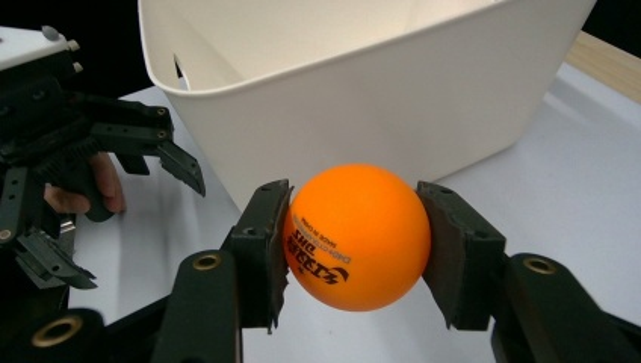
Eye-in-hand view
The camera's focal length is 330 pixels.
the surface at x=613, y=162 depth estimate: 262 mm
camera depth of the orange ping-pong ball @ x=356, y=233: 63 mm
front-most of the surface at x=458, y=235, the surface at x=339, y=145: The surface at x=458, y=235
